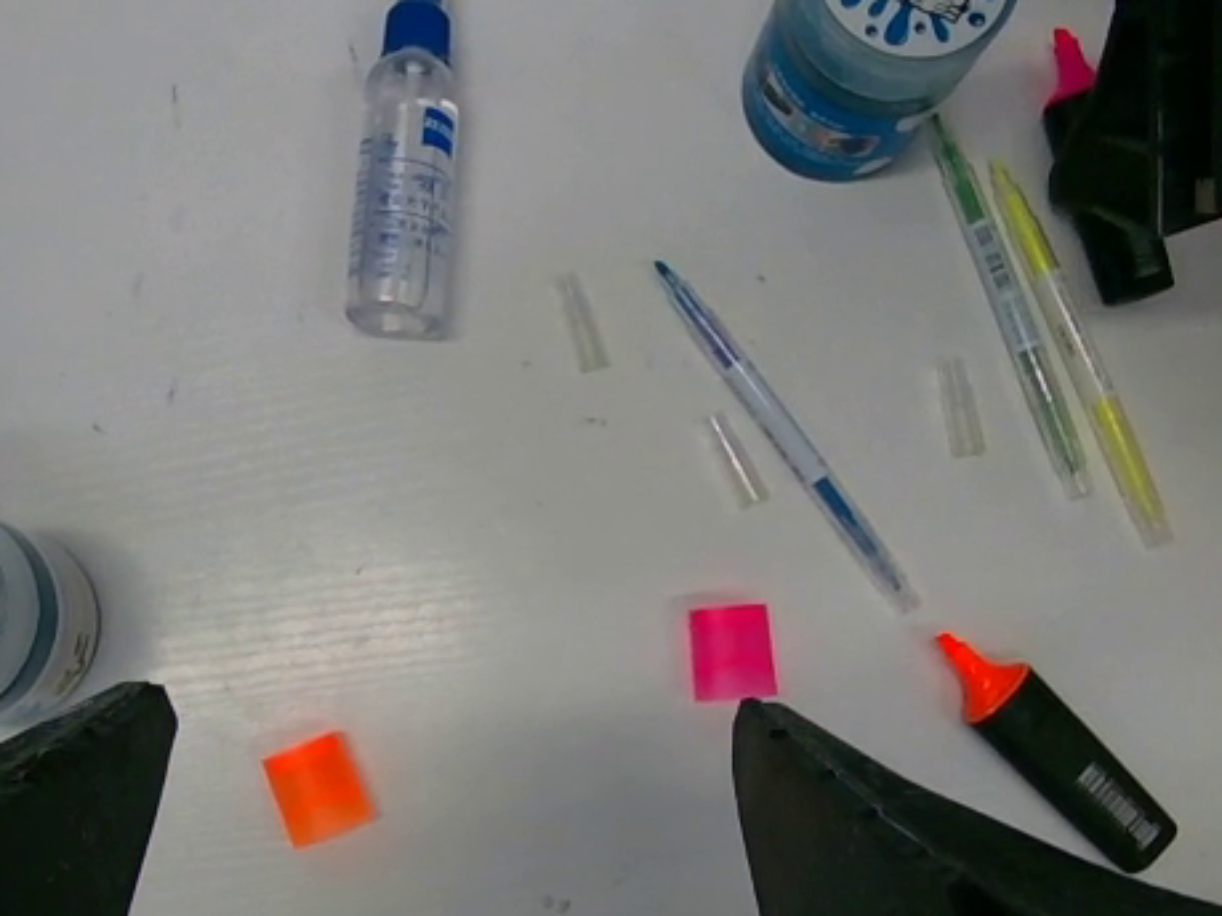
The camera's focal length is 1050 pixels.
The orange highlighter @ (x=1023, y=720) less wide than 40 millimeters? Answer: yep
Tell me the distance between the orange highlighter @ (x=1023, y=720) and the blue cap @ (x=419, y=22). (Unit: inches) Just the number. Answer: 11.9
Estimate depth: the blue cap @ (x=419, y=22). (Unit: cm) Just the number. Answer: 34.3
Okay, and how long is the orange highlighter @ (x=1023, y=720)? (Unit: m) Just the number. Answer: 0.098
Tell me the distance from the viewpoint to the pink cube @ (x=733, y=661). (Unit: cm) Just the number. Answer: 34.4
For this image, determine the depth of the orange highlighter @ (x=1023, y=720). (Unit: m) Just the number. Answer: 0.335
